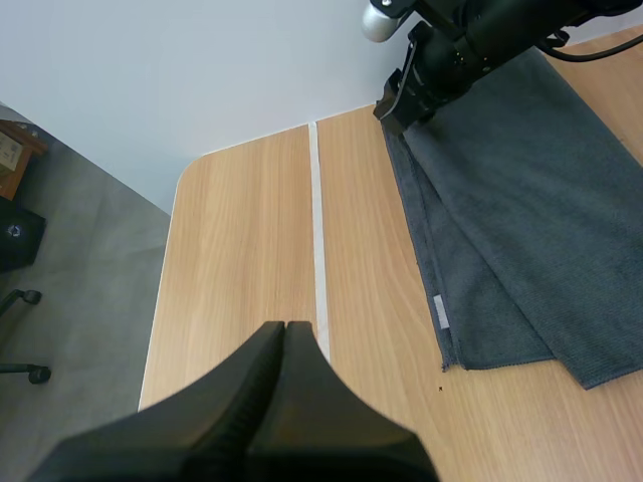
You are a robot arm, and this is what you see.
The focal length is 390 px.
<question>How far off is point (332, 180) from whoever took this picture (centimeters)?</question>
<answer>47.9 cm</answer>
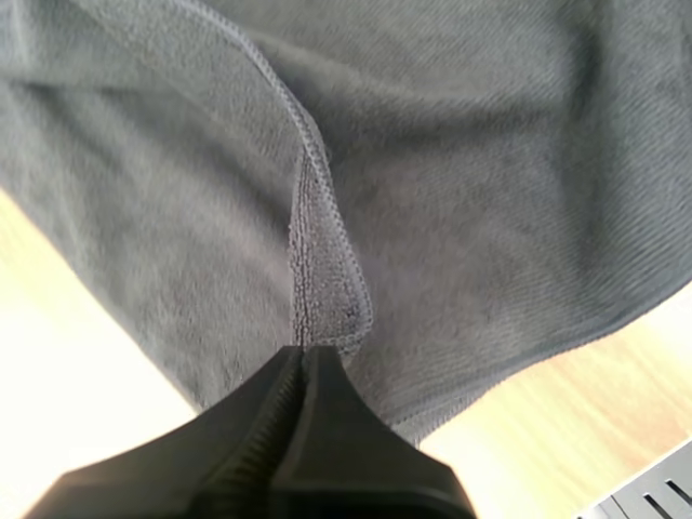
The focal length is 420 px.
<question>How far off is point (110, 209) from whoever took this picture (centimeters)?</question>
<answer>19.5 cm</answer>
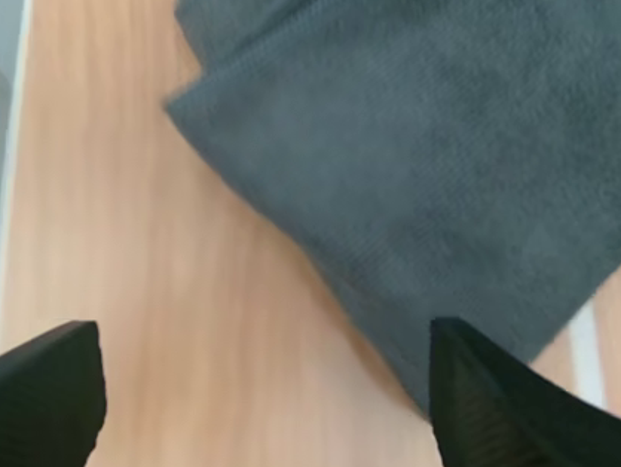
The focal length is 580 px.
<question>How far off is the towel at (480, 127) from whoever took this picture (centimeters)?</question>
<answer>23.6 cm</answer>
